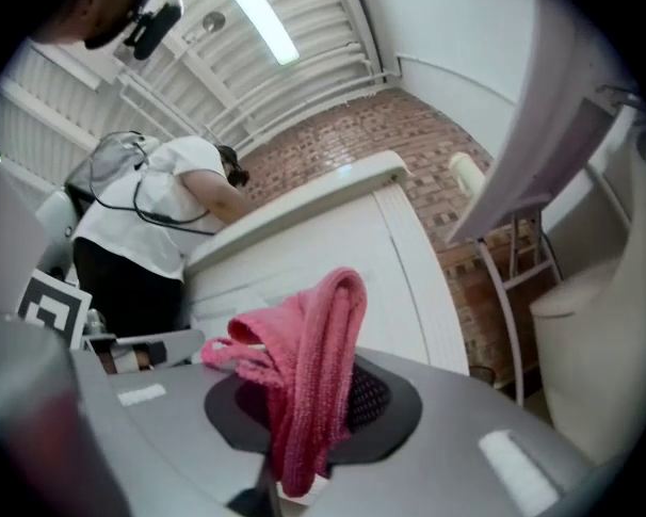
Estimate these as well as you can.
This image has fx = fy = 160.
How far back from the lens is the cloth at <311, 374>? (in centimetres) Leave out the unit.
7
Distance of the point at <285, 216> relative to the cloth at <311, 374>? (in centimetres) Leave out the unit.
28
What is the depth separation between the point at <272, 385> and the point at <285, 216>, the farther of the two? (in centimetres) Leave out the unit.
24
